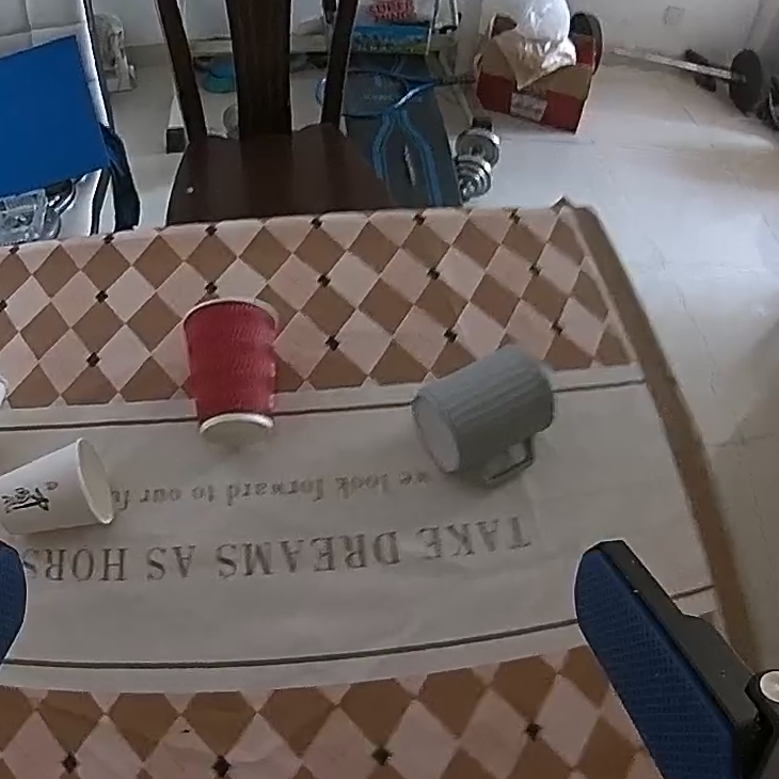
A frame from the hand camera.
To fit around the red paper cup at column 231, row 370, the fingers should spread seventy-eight millimetres.
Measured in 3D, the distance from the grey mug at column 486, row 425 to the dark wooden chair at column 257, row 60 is one thousand forty-six millimetres.
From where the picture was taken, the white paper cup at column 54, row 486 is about five hundred eight millimetres away.
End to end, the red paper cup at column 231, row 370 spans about one hundred twenty-two millimetres.
